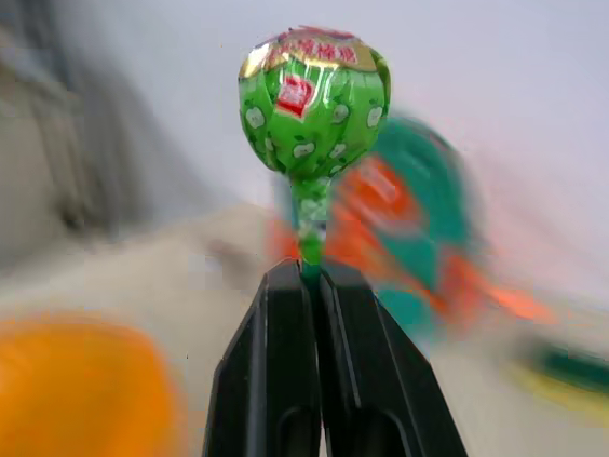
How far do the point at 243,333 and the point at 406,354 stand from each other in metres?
0.026

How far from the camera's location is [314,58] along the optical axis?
0.087 metres

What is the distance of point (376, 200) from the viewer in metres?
0.486

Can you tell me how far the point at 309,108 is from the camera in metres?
0.086

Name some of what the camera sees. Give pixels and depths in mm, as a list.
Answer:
- green lollipop [313, 83]: 86 mm

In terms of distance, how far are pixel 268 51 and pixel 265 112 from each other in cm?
1.4

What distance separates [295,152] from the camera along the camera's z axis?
0.294ft

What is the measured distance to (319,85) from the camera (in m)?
0.086

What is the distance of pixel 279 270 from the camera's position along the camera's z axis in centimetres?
9.0

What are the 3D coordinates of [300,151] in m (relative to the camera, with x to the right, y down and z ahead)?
(-0.001, -0.016, 0.089)

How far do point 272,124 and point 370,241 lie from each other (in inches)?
16.63

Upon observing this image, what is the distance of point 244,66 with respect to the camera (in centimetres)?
9.4

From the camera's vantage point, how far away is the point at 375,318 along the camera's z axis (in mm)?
71

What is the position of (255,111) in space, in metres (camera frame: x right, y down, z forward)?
(-0.010, -0.025, 0.090)
